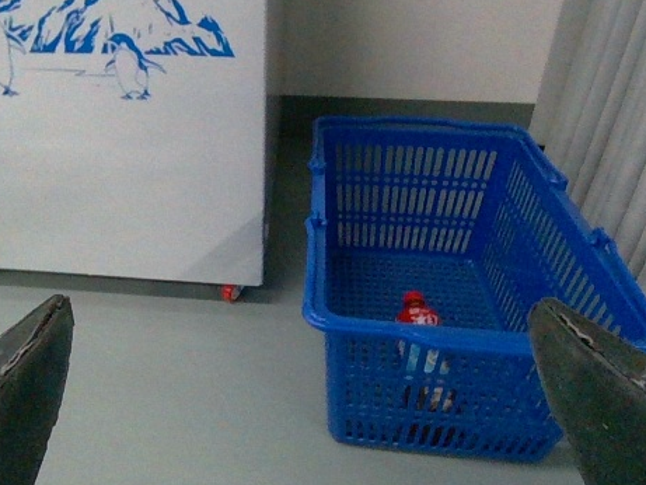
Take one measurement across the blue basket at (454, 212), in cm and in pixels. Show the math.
Actual size ≈ 47.0 cm
Opposite edges: (478, 456), (501, 125)
Size in pixels = sqrt((501 - 478)^2 + (456 - 125)^2) = 332 px
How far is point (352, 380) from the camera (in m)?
0.62
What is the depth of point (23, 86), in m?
0.67
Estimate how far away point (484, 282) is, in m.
0.90
